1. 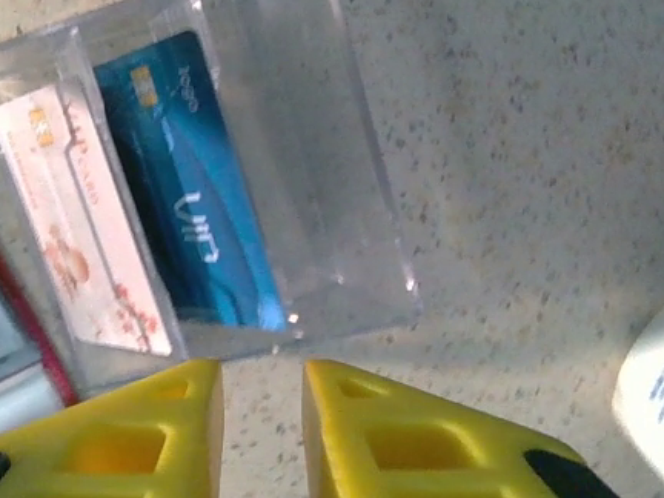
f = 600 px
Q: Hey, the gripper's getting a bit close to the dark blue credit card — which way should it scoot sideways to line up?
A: left
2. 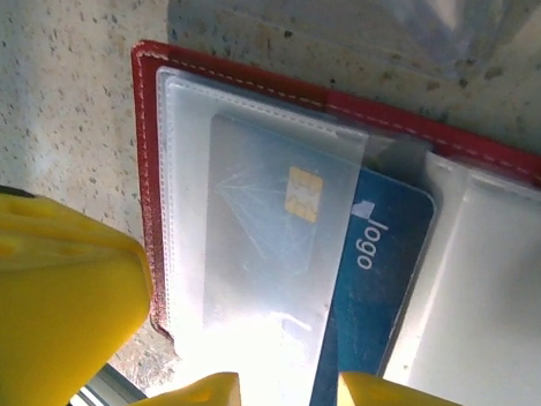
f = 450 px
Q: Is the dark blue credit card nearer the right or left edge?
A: right
